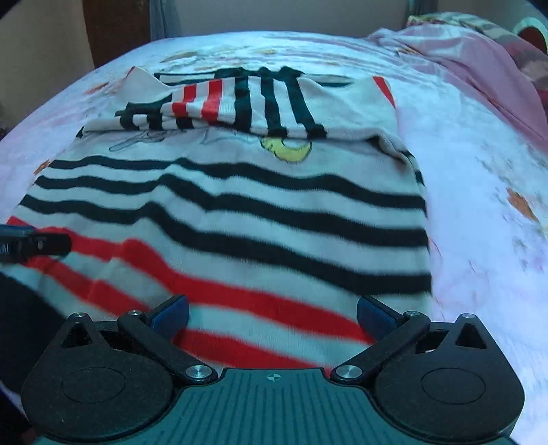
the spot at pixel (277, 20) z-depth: 1.324 m
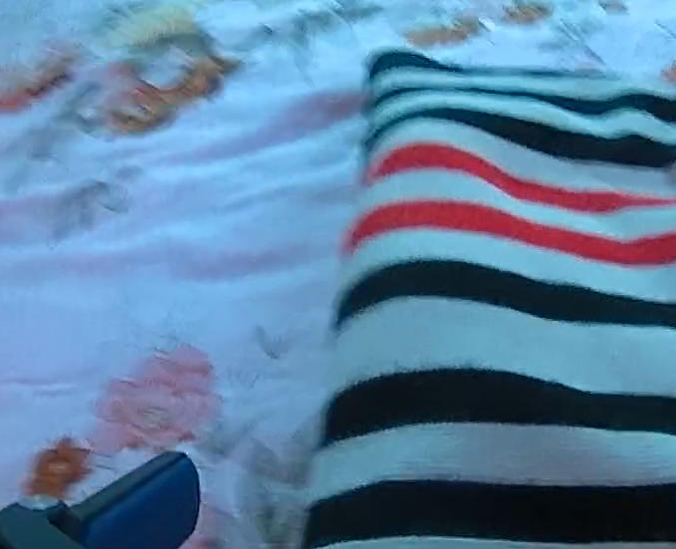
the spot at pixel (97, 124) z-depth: 0.502 m
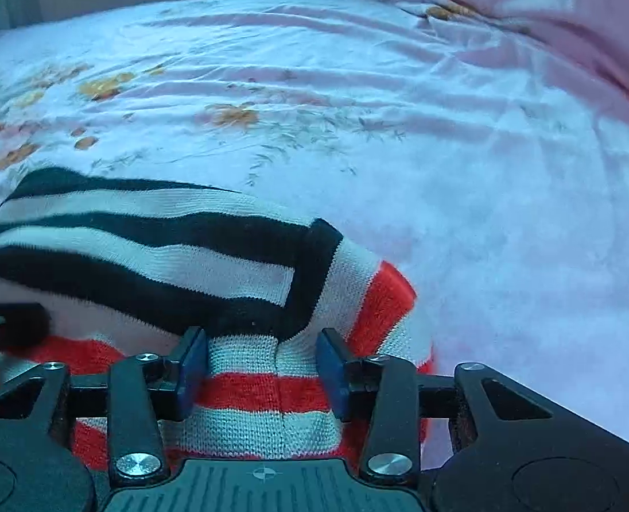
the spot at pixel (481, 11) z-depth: 0.494 m
